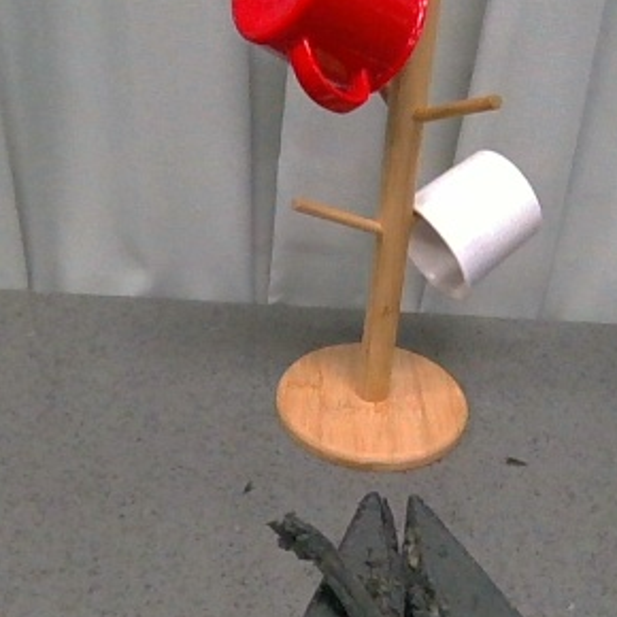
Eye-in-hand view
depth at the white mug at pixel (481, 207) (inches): 19.5
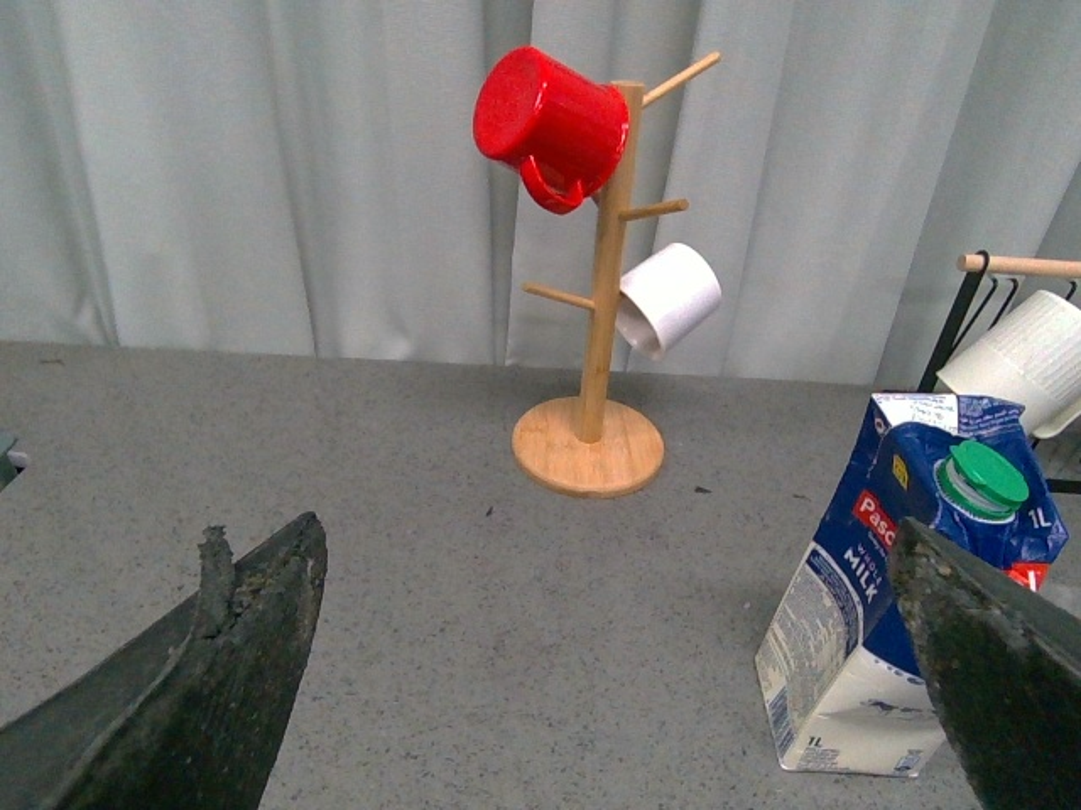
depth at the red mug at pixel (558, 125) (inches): 14.8
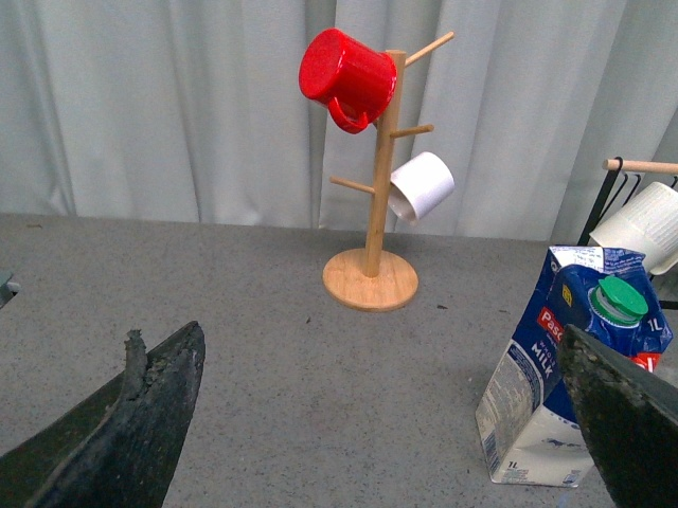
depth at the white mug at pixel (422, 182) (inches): 19.5
